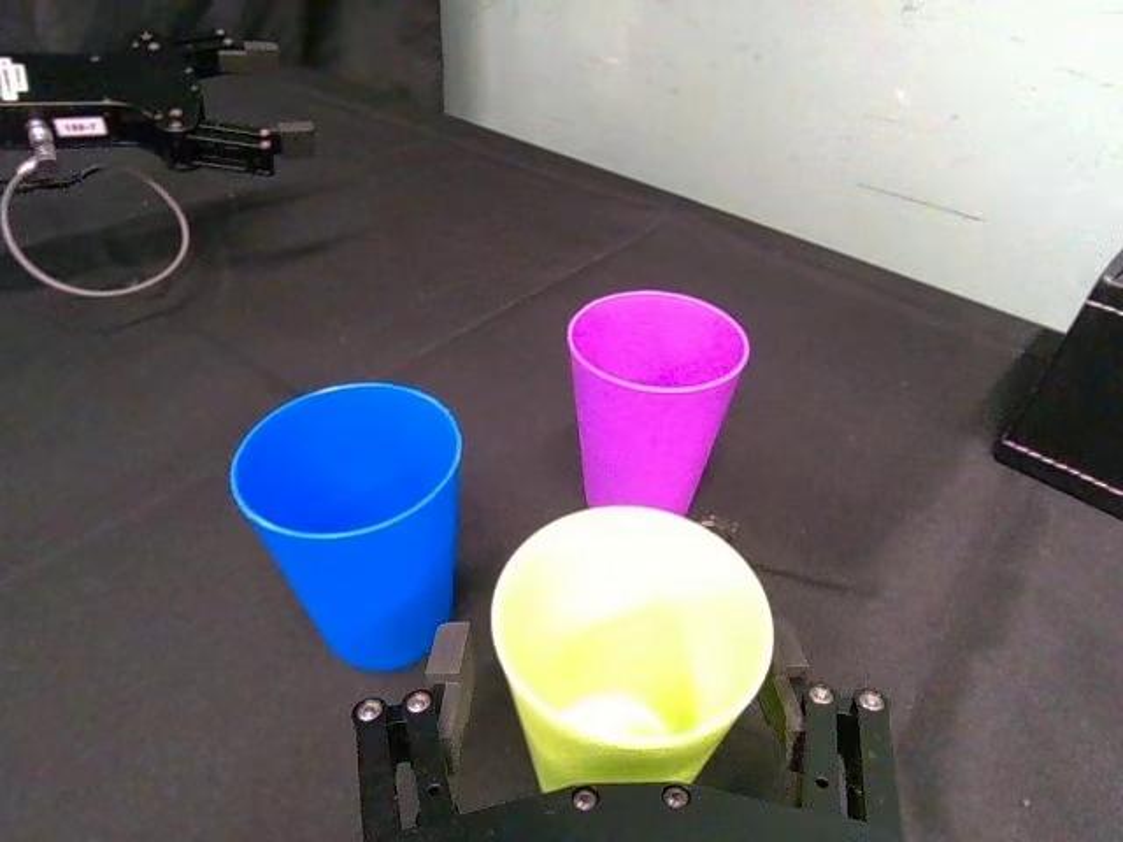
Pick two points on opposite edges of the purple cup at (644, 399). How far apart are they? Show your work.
Physical size ≈ 5.5 cm
Endpoints: (575, 393), (729, 408)
Apparent size = √((729 - 575)² + (408 - 393)²) = 155 px
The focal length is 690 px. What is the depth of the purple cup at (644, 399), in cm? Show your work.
Depth = focal length × physical size / apparent size = 690 × 5.5 / 155 = 24.5 cm
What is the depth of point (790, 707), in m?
0.153
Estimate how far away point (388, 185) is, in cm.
54.8
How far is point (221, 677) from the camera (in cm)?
22.9
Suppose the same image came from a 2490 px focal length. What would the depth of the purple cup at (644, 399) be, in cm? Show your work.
Depth = focal length × physical size / apparent size = 2490 × 5.5 / 155 = 88.4 cm
